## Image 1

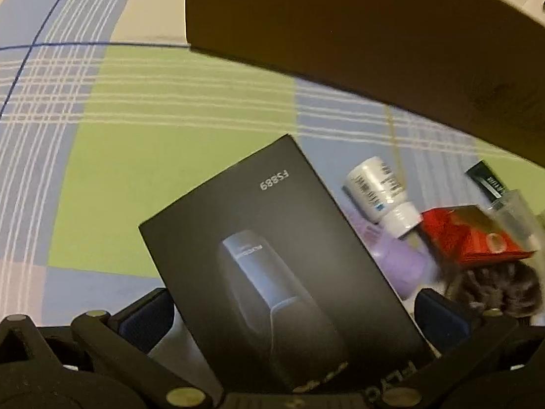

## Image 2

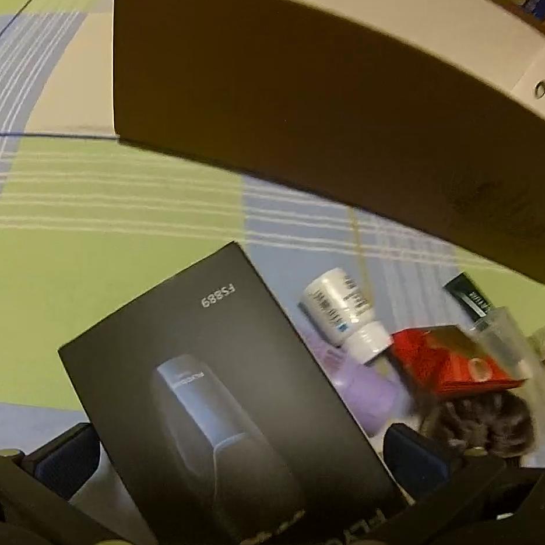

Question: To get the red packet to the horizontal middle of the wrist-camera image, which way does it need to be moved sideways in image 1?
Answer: left

